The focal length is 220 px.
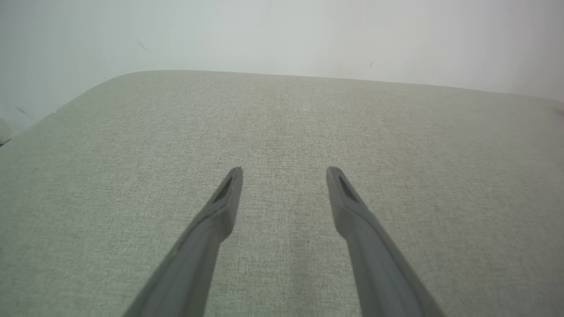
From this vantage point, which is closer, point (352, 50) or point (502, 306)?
point (502, 306)

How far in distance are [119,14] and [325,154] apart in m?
0.622

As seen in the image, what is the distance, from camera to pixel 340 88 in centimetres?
36.8

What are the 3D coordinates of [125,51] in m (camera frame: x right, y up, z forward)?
(-0.413, 0.303, 0.536)

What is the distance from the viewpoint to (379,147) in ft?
0.780

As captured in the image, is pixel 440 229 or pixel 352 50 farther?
pixel 352 50

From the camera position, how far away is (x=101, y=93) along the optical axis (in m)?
0.335

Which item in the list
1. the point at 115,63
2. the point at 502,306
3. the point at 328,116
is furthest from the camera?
the point at 115,63

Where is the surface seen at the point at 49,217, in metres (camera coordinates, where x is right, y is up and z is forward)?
(-0.196, -0.042, 0.166)

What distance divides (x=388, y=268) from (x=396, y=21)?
2.132 ft

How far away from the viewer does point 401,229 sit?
173 mm

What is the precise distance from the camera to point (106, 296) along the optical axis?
13.4cm

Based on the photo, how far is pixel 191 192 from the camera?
0.188m

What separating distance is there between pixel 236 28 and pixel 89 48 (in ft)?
1.285

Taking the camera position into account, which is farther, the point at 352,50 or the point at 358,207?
the point at 352,50

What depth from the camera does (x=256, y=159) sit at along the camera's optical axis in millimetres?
218

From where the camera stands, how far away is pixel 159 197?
18.4cm

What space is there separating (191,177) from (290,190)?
0.305 ft

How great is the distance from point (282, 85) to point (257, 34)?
26.1 cm

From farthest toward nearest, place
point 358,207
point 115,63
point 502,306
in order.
point 115,63
point 502,306
point 358,207

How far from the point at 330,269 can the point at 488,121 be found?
1.110 ft

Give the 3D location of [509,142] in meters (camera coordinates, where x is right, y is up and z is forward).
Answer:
(0.294, 0.033, 0.264)

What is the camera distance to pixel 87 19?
1.588 ft
